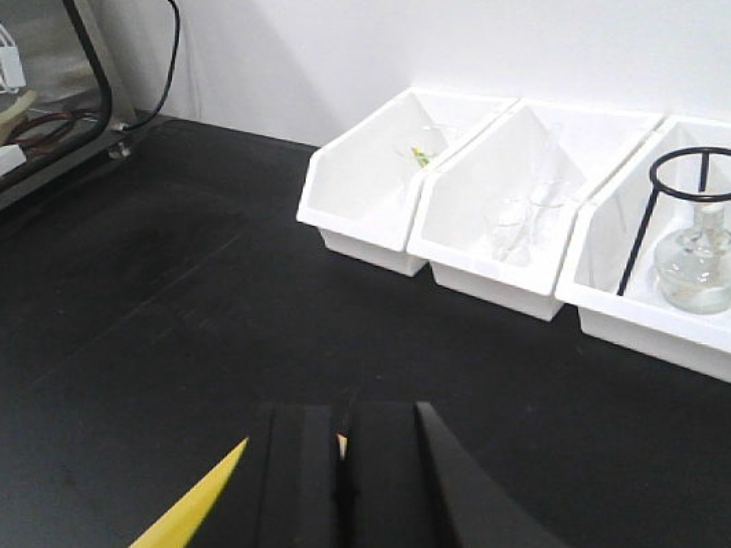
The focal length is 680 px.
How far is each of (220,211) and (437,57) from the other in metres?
0.356

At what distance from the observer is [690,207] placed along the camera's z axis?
0.578 meters

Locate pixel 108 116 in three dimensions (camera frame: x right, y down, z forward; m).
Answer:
(-0.423, -0.259, 1.107)

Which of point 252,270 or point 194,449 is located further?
point 252,270

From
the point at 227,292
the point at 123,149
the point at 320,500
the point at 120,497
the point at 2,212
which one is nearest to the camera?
the point at 320,500

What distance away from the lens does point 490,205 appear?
75.0 centimetres

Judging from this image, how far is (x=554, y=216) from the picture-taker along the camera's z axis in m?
0.754

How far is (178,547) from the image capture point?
0.508 metres

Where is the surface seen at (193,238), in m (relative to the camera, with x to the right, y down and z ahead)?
(-0.228, -0.047, 0.894)

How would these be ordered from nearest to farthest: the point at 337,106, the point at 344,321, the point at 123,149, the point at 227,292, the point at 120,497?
1. the point at 120,497
2. the point at 344,321
3. the point at 227,292
4. the point at 337,106
5. the point at 123,149

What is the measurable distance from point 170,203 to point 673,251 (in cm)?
68.1

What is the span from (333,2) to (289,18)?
3.55 inches

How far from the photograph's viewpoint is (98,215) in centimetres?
100.4

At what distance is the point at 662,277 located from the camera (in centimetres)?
61.4

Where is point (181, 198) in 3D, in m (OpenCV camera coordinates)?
(-0.271, -0.111, 0.992)

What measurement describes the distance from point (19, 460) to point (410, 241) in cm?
42.4

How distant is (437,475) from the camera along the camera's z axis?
0.316 feet

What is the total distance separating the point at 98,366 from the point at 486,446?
0.420m

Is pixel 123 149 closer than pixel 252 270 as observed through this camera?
No

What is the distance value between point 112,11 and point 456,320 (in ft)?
2.953

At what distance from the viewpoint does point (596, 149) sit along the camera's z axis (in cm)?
73.6

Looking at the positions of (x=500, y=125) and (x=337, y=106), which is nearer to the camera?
(x=500, y=125)

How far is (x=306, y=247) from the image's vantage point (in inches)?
32.44
